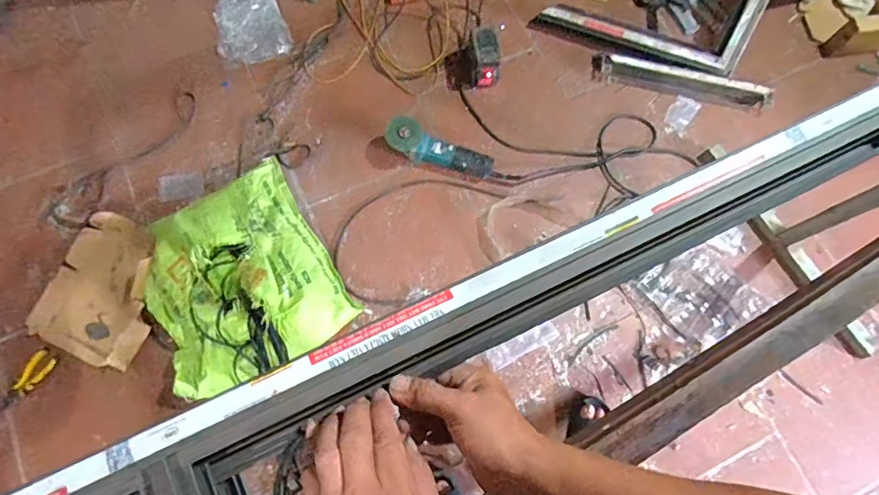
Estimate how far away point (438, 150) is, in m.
1.351
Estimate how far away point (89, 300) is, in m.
1.282
